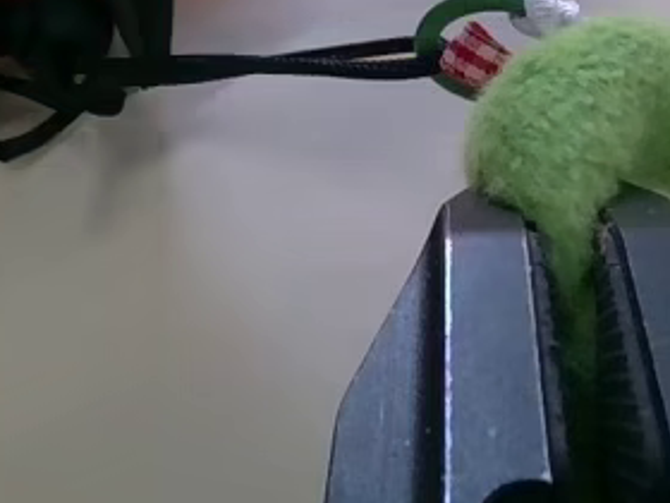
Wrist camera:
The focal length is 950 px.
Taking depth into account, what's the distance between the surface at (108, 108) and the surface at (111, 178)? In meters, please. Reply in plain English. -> Measured in 3D, the distance from the surface at (108, 108) to the surface at (111, 178) is 0.011 m.
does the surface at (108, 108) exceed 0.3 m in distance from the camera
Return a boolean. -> False
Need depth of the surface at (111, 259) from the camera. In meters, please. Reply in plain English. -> The surface at (111, 259) lies at roughly 0.148 m from the camera.
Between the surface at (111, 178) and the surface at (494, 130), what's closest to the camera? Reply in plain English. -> When the surface at (111, 178) and the surface at (494, 130) are compared by distance to the camera, the closer is the surface at (494, 130).
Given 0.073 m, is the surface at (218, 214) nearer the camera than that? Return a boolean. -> False
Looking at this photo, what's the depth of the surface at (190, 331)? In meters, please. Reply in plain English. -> The surface at (190, 331) is at a depth of 0.143 m.
